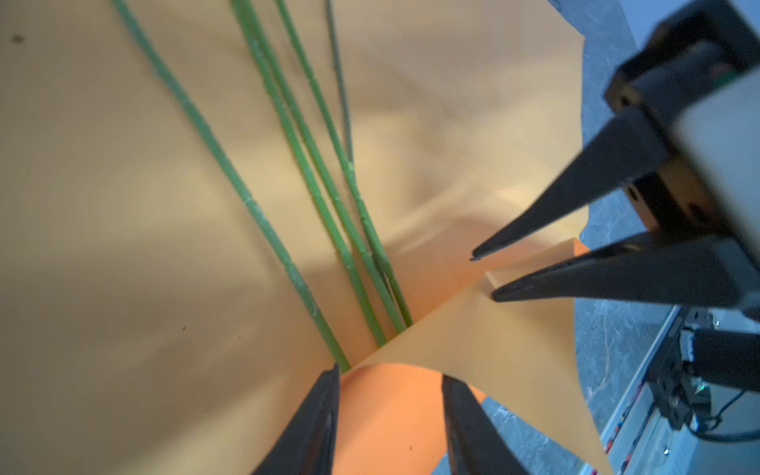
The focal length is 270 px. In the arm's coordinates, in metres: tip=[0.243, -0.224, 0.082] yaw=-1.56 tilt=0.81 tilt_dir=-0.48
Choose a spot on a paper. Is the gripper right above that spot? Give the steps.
Paper: pixel (164, 355)
Going straight down, the gripper lands at: (329, 354)
Error right in the image ≈ -0.078 m
Error up in the image ≈ 0.006 m
Image right, in the arm's axes = (cos(yaw), sin(yaw)) = (cos(-1.56), sin(-1.56)) = (0.011, -1.000)
Image up, in the arm's axes = (-sin(yaw), cos(yaw)) = (1.000, 0.011)
Move = error right · image right + error up · image up = -0.078 · (0.011, -1.000) + 0.006 · (1.000, 0.011) = (0.005, 0.078) m
New position = tip + move = (0.243, -0.224) + (0.005, 0.078) = (0.248, -0.146) m
Length of the move = √(0.005² + 0.078²) = 0.078 m
Lined up (within 0.02 m)? 0.078 ≥ 0.02, so no
